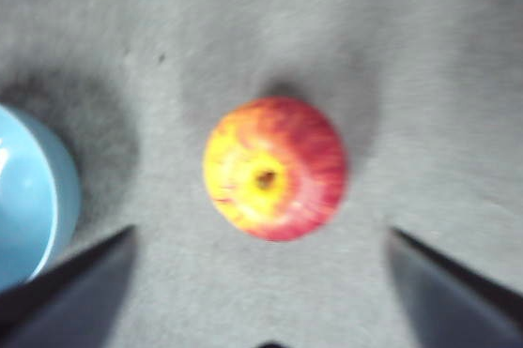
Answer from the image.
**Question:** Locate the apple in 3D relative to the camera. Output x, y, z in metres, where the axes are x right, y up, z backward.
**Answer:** [0.005, -0.007, -0.205]

